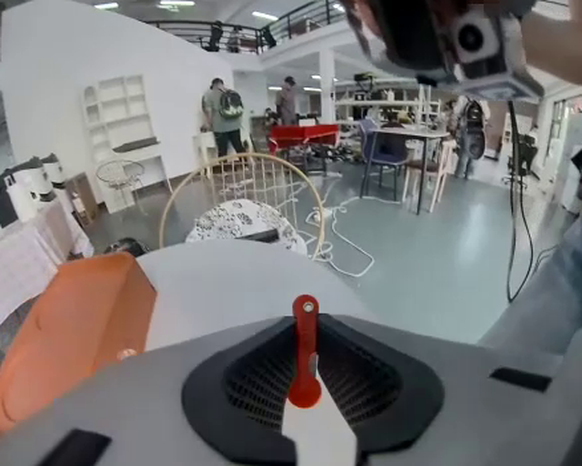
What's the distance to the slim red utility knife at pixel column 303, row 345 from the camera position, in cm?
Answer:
Approximately 10.1 centimeters.
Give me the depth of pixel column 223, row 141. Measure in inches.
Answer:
Somewhere near 116.0 inches.
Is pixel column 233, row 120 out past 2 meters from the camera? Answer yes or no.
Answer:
Yes.
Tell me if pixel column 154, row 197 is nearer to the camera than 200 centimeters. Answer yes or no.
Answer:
No.
